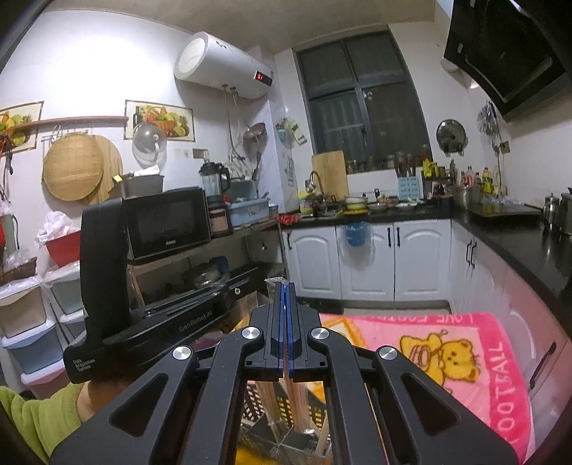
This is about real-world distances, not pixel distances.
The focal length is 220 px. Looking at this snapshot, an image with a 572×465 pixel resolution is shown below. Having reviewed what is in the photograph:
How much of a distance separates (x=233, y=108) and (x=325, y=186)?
3.722 ft

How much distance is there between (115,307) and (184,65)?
5.788 feet

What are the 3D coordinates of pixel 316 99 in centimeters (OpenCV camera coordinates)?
(35.0, -145.3, 202.0)

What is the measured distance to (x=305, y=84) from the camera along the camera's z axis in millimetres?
1975

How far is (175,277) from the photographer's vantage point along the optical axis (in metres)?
1.28

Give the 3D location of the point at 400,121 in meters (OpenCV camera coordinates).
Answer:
(1.085, -1.059, 1.625)

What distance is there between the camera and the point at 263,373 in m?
0.07

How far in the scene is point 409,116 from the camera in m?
1.56

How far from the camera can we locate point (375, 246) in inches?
55.07

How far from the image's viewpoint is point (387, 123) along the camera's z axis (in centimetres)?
170.3

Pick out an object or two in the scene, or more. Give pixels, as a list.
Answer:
- green sleeve (39, 415)
- basket (258, 405)

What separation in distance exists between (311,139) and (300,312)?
7.108 ft

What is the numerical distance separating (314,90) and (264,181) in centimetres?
118.0

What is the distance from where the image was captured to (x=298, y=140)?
206.0 cm

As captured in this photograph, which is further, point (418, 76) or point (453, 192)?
point (418, 76)

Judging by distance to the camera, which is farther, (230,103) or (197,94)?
(230,103)

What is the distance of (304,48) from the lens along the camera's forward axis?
5.967 ft

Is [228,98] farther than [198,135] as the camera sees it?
Yes
